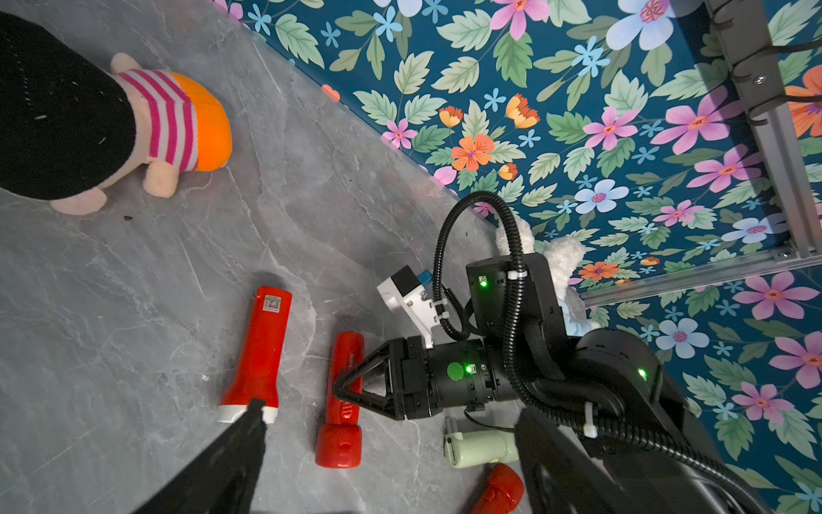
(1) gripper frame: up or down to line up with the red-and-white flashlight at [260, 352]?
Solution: down
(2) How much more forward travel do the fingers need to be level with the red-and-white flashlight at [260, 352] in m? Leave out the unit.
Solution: 0.134
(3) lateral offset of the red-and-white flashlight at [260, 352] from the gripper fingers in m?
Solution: 0.124 to the left
